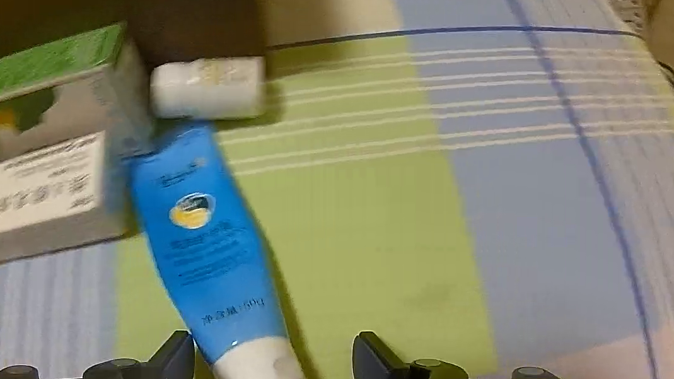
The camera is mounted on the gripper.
If the image were mistakenly rotated 180 degrees, which side of centre would the green carton at (35, 89) land on, left or right?
right
Which side should I shove the blue tube from, right or left, so it slides out of the frame across the more distant side edge?
left
In photo terms, if a rope tied to the blue tube is pulled rightwards, does the blue tube move toward the centre or away from the centre?
toward the centre
If objects were handed over in order from the top of the image to the bottom, which of the small white bottle at (208, 86) or the blue tube would be handed over first?
the small white bottle
